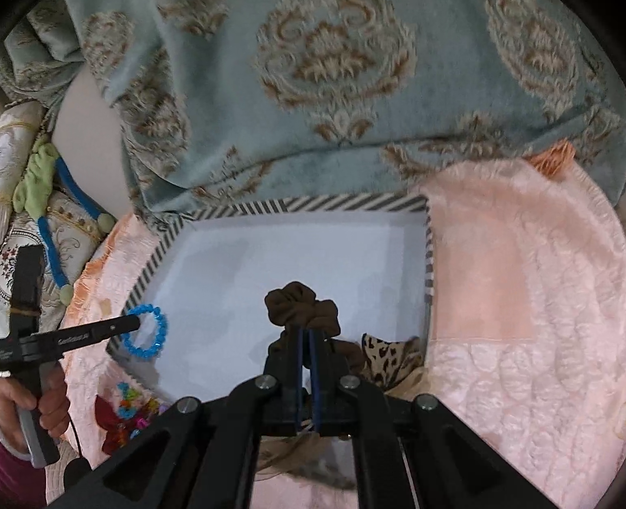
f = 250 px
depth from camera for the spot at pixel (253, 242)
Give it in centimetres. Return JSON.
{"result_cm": 28.6}
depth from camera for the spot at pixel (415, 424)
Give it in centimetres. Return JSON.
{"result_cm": 5.9}
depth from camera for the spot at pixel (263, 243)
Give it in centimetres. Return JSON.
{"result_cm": 27.9}
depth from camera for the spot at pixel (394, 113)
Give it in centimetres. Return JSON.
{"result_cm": 25.3}
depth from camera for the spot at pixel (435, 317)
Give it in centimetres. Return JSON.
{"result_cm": 17.0}
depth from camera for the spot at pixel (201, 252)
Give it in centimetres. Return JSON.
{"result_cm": 31.0}
